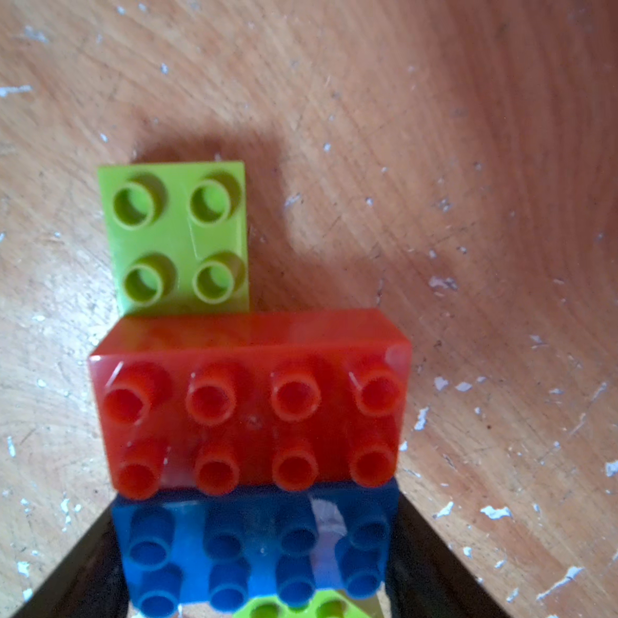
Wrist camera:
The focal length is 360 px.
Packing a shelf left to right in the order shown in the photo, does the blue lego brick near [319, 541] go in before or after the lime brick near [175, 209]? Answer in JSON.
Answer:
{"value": "after"}
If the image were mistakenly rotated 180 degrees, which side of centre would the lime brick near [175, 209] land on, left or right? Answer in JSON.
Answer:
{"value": "right"}
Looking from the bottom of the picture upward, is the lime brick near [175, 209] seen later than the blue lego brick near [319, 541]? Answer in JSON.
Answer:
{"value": "yes"}
